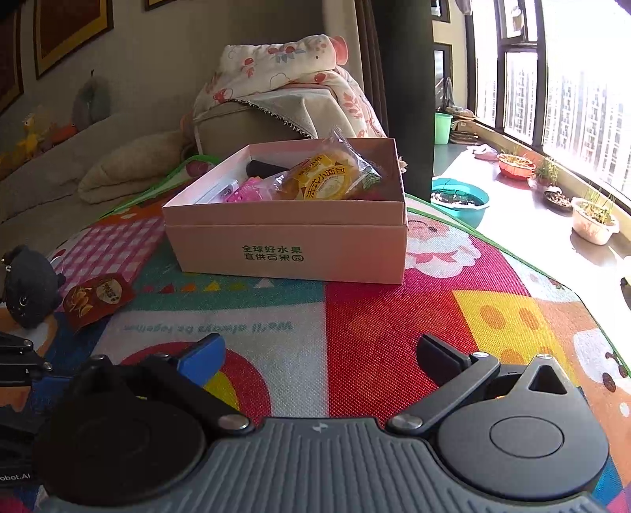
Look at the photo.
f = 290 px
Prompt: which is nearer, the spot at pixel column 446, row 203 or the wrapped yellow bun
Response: the wrapped yellow bun

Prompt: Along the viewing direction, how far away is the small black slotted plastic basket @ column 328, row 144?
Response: This photo doesn't show any small black slotted plastic basket.

